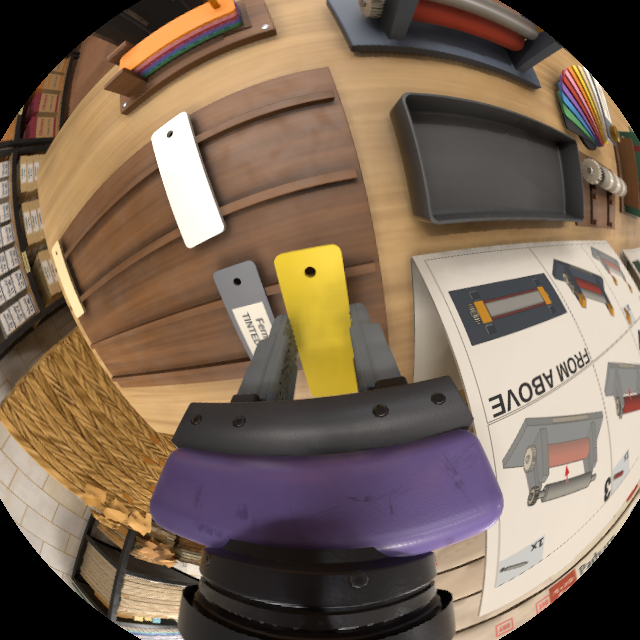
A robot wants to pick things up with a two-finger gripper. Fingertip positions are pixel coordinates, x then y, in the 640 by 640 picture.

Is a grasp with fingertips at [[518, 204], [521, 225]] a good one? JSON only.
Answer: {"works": true}

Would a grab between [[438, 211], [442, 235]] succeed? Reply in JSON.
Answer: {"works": false, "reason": "off_balance"}

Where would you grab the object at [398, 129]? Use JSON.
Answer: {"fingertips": [[516, 202], [518, 228]]}

